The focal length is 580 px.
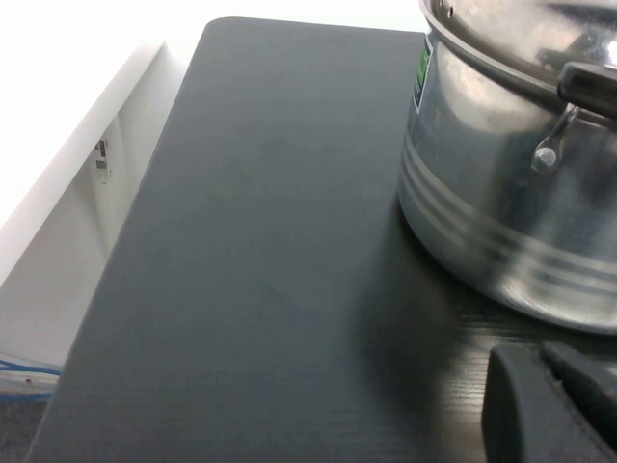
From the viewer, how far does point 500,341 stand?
32.7 centimetres

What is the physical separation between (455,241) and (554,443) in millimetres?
281

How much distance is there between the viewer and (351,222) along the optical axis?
400 millimetres

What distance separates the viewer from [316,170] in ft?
1.460

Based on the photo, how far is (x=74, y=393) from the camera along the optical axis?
0.942ft

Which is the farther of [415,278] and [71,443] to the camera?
[415,278]

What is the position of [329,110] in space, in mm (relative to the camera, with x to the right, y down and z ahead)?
(22, -115, 517)

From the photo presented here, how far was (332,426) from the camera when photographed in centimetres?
28.0

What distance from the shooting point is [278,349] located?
0.313 metres

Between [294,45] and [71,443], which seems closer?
[71,443]

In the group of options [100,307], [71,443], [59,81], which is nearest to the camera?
[71,443]

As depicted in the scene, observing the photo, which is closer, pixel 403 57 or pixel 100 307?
pixel 100 307

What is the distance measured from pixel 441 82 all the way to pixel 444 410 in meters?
0.169

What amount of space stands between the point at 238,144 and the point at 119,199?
1.072 feet

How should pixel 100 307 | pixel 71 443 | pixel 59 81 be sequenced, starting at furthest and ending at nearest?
pixel 59 81
pixel 100 307
pixel 71 443

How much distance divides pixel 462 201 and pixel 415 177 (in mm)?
46

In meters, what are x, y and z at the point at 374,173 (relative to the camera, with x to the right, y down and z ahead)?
(0.054, -0.051, 0.447)

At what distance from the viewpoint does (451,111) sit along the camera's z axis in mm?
308

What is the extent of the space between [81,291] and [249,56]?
38.5 cm

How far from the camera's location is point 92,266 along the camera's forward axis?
75.5 centimetres

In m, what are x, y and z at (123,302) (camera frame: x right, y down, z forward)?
(-0.103, 0.036, 0.333)

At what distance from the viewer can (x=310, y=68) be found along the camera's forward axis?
0.581 m

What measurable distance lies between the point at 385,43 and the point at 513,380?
595 mm
